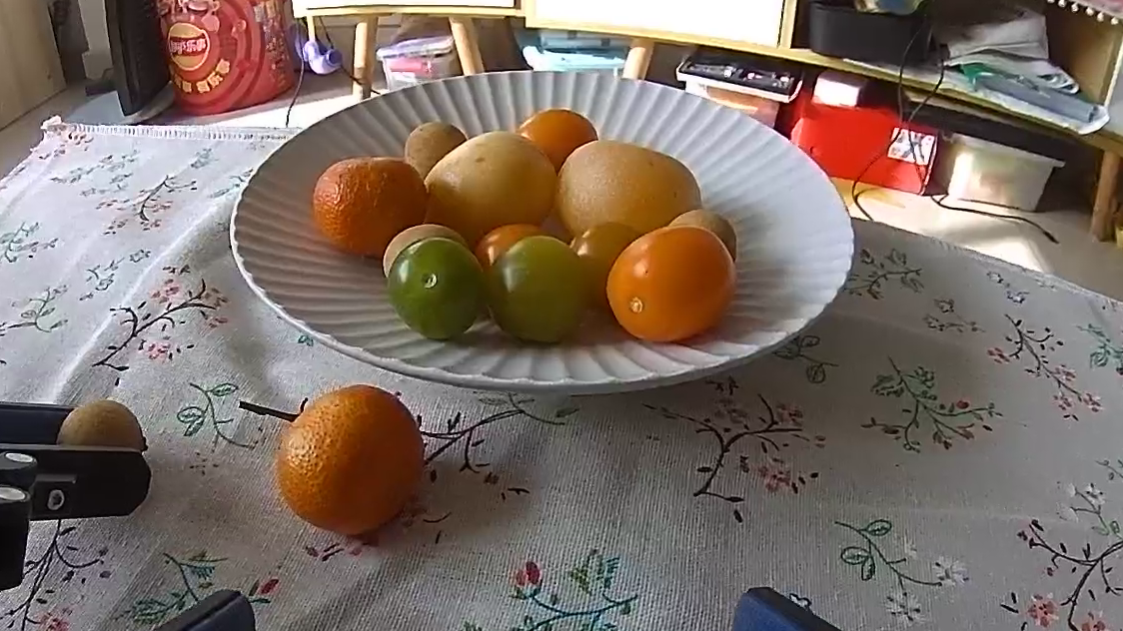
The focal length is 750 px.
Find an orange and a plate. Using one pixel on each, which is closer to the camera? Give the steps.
Orange: pixel (349, 459), depth ≈ 16.8 cm
Plate: pixel (801, 225), depth ≈ 23.1 cm
Comparison: 16.8 < 23.1
Closer: orange
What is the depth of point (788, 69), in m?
0.958
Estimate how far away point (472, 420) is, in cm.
20.6
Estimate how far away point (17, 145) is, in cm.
128.4
